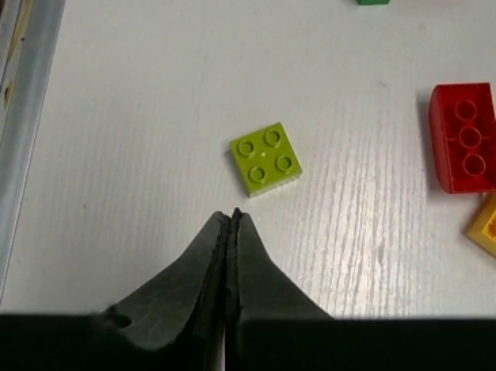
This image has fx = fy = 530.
Width of the yellow-green brick at (263,155) please.
=> 3.2 cm
Guess how far the yellow-green brick at (263,155) is from the lens.
=> 29.6 cm
